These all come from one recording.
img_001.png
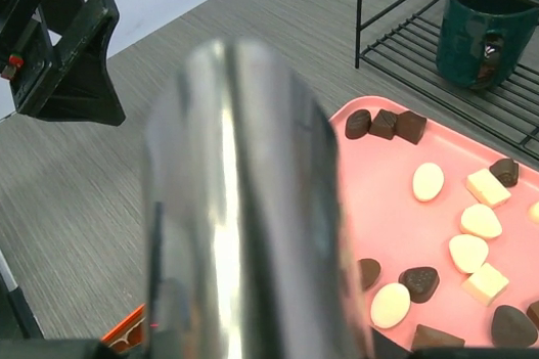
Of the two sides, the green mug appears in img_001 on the right.
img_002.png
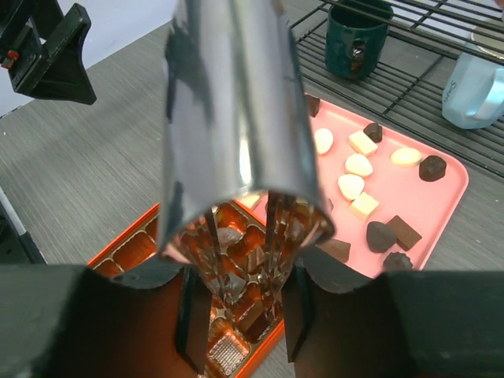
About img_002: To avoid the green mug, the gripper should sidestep left.
